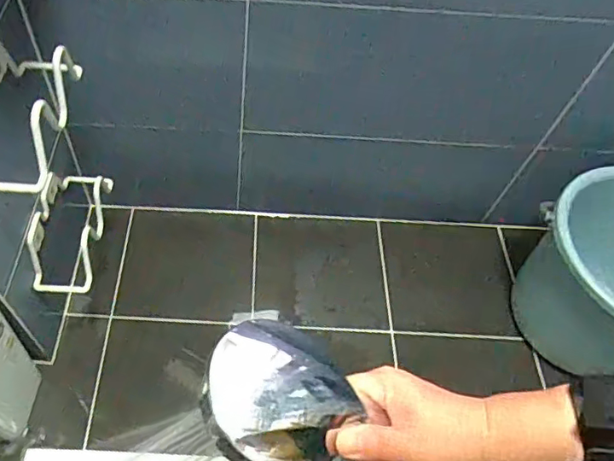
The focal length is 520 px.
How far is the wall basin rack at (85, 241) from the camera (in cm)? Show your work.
Opposite edges: (77, 175), (52, 294)
True span ≈ 22.6 cm
Span in pixels = √((77 - 52)² + (294 - 175)²) = 122 px
Distance from the camera = focal length · true span / span in pixels = 520 · 22.6 / 122 = 96.3 cm
